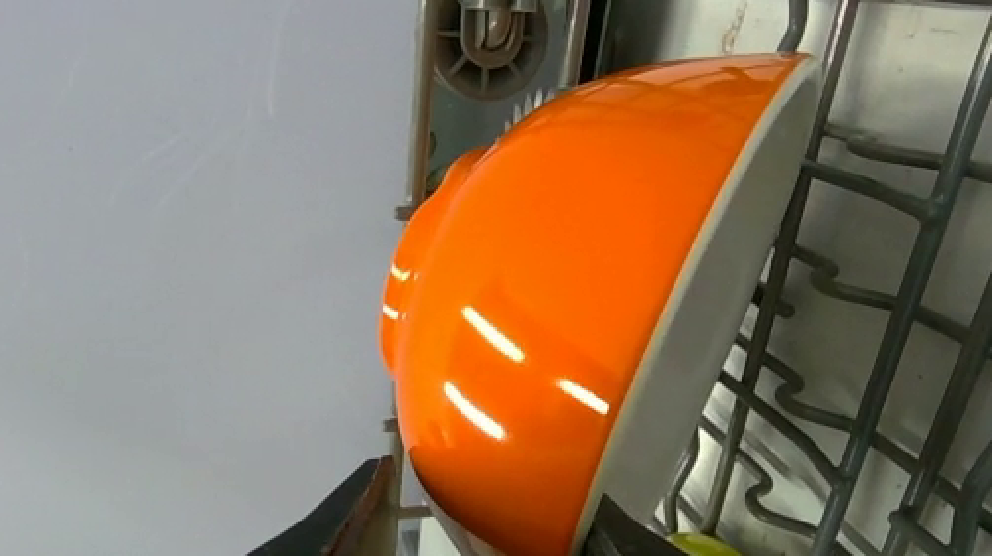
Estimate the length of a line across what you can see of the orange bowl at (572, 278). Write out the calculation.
Actual size ≈ 8.6 cm
Edge pixels: (456, 540), (668, 63)
Size in pixels = √((668 − 456)² + (540 − 63)²) = 522 px
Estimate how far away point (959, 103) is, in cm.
14.2
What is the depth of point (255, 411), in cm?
61.3
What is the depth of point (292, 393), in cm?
61.5
